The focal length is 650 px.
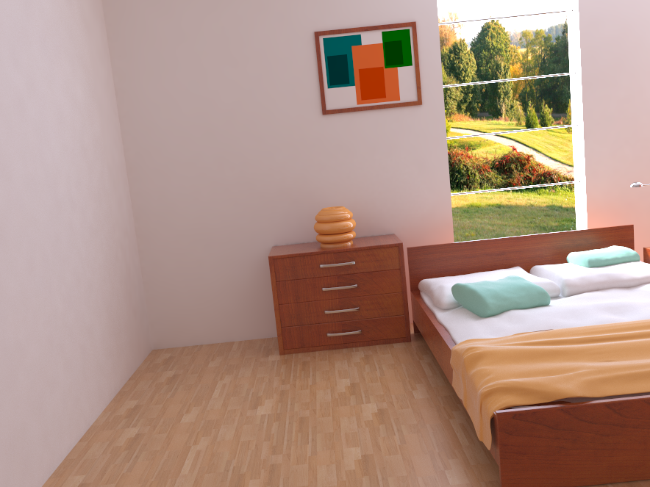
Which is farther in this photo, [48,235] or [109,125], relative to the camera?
[109,125]

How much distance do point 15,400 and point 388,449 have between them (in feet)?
4.79

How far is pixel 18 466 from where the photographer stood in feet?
8.02

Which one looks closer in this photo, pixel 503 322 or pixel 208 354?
pixel 503 322

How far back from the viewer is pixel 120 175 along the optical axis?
161 inches

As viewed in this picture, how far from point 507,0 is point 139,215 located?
4.05m

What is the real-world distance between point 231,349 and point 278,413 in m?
1.20

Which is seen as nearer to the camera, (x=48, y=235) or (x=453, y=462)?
(x=453, y=462)

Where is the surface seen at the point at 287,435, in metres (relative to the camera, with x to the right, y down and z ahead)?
(-0.17, 0.84, 2.85)

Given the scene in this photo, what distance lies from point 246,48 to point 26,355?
2388 millimetres

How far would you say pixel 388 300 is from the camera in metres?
3.97

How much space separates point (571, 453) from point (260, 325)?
2.55 metres

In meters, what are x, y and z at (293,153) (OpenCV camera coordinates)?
(-0.21, -0.59, 4.24)

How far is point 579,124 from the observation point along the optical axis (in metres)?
4.30

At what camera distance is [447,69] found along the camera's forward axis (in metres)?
6.22

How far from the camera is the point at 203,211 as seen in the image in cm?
428

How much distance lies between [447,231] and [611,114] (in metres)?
1.29

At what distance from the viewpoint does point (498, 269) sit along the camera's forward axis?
162 inches

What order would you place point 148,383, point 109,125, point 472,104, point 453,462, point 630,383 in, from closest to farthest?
point 630,383, point 453,462, point 148,383, point 109,125, point 472,104

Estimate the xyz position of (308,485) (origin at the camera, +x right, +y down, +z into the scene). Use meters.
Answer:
(-0.06, 0.90, 2.41)

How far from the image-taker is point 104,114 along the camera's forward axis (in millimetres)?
3911

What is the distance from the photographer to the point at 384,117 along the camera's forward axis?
166 inches

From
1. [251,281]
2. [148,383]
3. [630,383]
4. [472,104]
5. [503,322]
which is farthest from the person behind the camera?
[472,104]
